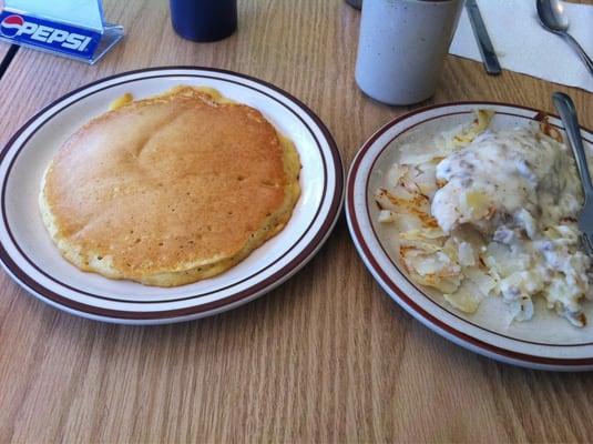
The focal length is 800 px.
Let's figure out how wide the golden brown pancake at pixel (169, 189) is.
roughly 20.0 centimeters
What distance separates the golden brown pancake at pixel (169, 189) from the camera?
roughly 61.0 centimeters
